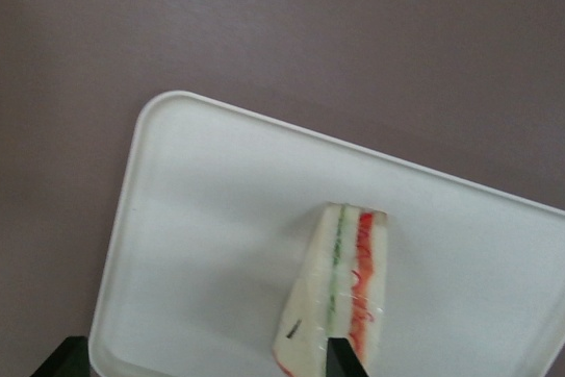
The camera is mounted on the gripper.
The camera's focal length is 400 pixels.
left/right + up/down from the gripper axis to the tray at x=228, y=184
a. right by 0 centimeters and down by 5 centimeters b. right by 0 centimeters and up by 5 centimeters
b.
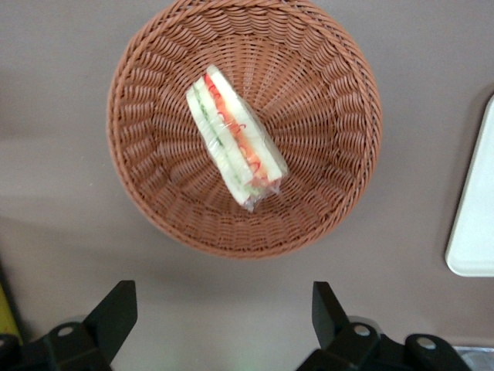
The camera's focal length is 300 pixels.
left/right + up/down from the gripper axis to the woven basket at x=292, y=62
a. left by 6 centimeters and up by 16 centimeters b. right by 6 centimeters and up by 16 centimeters c. left by 6 centimeters and down by 16 centimeters d. right by 6 centimeters and down by 16 centimeters
b.
